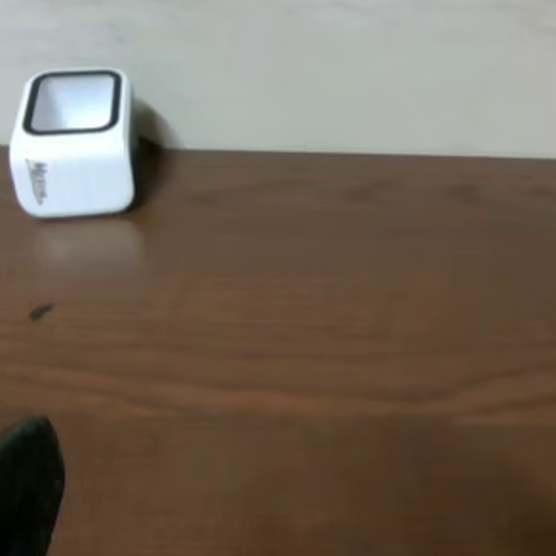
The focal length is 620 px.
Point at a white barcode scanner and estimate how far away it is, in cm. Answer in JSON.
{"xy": [73, 132], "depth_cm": 47.6}
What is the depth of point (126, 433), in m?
0.31
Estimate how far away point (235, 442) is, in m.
0.30
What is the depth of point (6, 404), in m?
0.32
